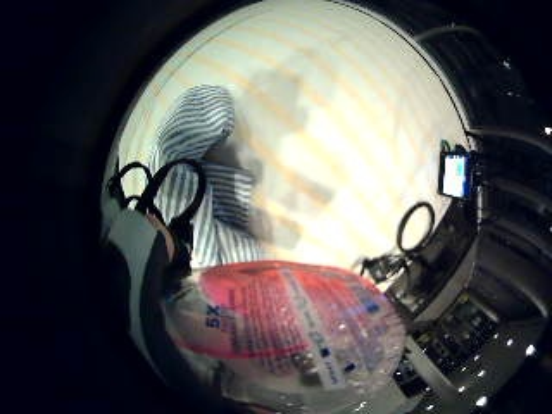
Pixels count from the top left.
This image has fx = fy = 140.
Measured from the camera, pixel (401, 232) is 312 millimetres away.
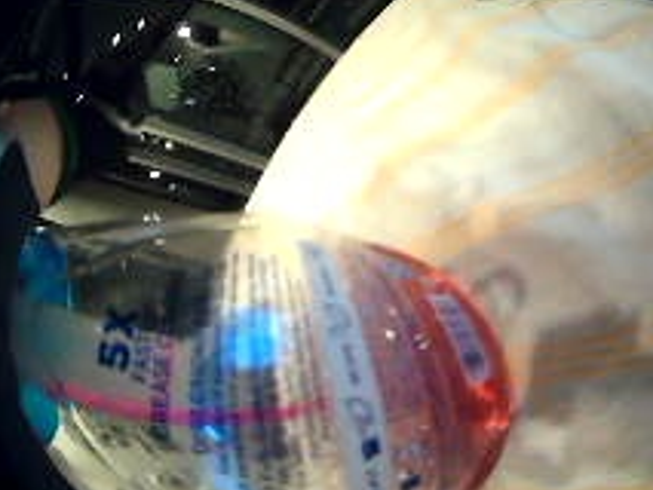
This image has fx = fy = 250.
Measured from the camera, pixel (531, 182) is 82 millimetres away.
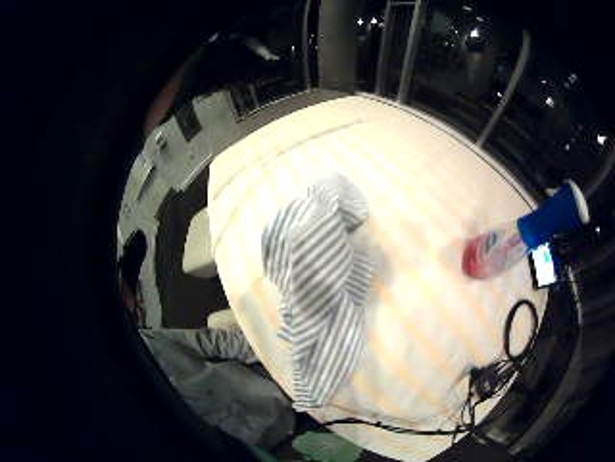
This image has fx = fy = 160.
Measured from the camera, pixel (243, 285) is 238 millimetres away.
